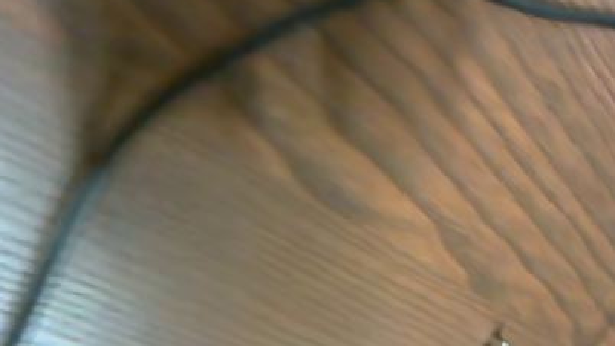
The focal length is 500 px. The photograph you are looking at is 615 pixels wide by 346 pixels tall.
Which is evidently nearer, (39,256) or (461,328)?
(39,256)

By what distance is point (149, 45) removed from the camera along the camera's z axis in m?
0.126

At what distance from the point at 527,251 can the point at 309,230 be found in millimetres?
101

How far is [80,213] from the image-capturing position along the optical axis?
129 mm

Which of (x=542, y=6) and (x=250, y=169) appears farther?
(x=542, y=6)

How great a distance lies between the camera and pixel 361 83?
15.2 centimetres

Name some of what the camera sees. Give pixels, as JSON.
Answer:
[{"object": "cable", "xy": [276, 28]}]

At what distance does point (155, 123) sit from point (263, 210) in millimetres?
41

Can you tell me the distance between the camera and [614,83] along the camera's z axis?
0.644ft

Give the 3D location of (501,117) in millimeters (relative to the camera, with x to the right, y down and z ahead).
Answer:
(69, -20, 178)

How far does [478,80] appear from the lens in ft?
0.556

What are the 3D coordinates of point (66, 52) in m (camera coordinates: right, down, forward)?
(-0.057, -0.028, 0.119)

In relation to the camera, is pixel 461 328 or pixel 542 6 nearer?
pixel 542 6

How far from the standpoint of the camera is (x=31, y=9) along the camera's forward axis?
11.4 cm

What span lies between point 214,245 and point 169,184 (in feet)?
0.077

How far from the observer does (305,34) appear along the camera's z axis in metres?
0.141

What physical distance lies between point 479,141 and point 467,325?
3.04 inches

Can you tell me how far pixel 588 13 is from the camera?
181mm
